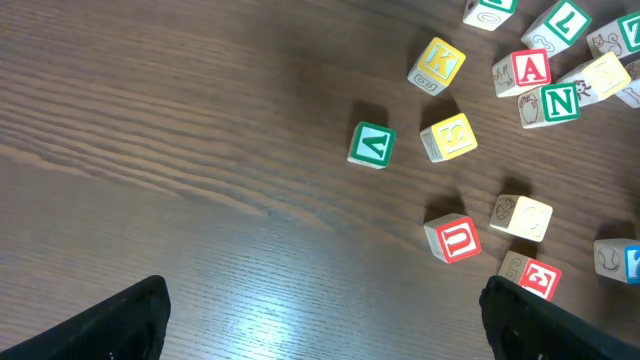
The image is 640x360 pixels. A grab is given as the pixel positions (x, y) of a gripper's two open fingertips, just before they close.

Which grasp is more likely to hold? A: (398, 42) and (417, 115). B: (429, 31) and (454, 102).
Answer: B

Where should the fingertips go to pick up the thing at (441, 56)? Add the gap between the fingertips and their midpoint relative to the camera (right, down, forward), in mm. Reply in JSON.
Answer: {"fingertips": [[405, 53], [455, 89]], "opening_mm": 54, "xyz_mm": [94, -96, 282]}

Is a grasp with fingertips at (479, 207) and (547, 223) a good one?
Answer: Yes

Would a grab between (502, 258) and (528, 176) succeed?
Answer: No

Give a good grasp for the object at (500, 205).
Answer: [[484, 238], [540, 194]]

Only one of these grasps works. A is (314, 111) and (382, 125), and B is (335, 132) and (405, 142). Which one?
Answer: B

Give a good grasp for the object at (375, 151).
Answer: [[338, 140], [398, 155]]

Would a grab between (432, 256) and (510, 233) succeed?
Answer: No

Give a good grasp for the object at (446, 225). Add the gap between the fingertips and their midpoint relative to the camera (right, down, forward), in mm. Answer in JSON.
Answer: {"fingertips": [[417, 245], [475, 224]], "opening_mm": 53, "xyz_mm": [107, 46, 279]}

